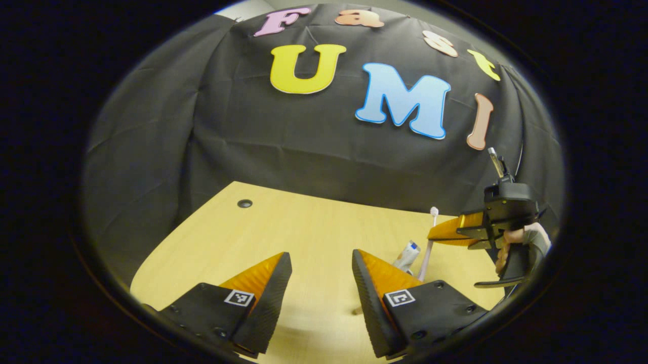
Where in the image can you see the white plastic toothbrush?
(424, 266)

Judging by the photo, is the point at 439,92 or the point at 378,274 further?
the point at 439,92

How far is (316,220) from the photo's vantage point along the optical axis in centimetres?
51.8

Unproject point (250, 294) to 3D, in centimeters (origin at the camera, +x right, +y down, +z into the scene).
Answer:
(-4.4, 7.4, 6.5)

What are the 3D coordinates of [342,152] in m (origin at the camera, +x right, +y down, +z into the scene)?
(0.076, -0.146, 0.643)

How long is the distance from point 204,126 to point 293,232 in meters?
0.76

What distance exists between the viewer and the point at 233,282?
0.08 meters

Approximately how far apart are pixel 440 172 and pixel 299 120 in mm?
683

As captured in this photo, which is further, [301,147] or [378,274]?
[301,147]

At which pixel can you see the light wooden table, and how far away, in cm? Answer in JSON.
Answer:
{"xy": [304, 228], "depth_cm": 47.0}

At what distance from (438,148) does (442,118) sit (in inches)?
6.30

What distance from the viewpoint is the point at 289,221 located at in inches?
19.21

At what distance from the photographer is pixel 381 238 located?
47.2cm

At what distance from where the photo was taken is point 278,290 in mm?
91

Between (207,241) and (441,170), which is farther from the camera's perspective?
(441,170)

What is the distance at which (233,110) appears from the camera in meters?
0.59

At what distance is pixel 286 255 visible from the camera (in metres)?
0.14

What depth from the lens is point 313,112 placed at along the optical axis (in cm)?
59.1

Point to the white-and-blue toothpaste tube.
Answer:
(408,254)

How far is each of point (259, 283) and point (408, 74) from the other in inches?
31.75
